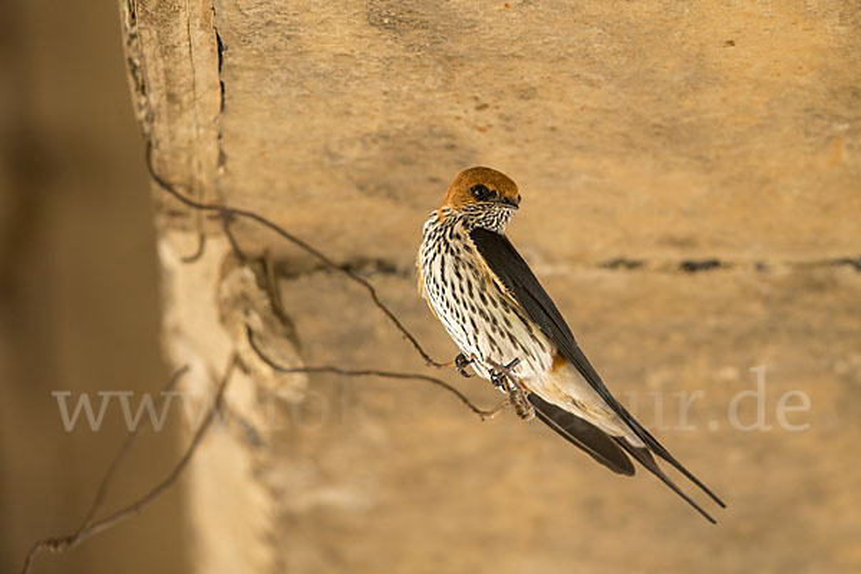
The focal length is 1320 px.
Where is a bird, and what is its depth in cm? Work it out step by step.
Location: (525, 330)
Edge pixels: (436, 210), (712, 523)
Span in the image = sqrt((712 - 436)**2 + (523 - 210)**2) = 417 px
Physical span ~ 13.8 cm
Depth = focal length * physical span / span in the image = 1320 * 13.8 / 417 = 43.7 cm
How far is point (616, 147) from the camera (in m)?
0.49
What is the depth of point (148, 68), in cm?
46.0
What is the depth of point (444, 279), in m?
0.44
